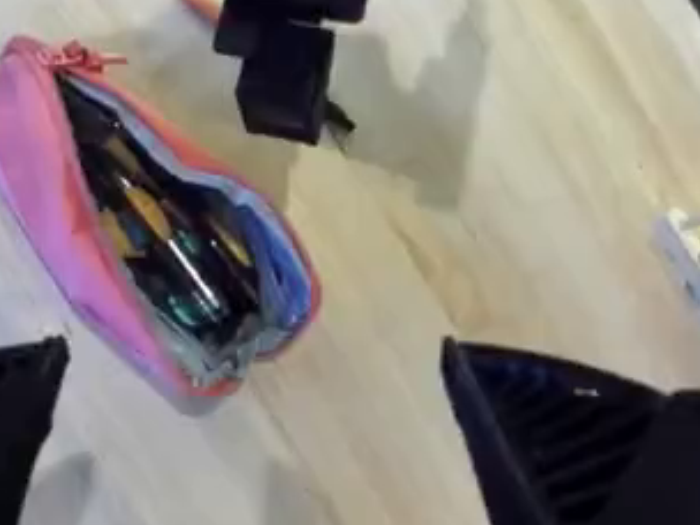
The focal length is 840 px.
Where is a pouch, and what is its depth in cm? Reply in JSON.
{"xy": [42, 171], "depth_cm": 42.6}
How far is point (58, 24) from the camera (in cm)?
52.2
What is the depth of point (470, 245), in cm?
56.0
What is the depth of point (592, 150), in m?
0.596
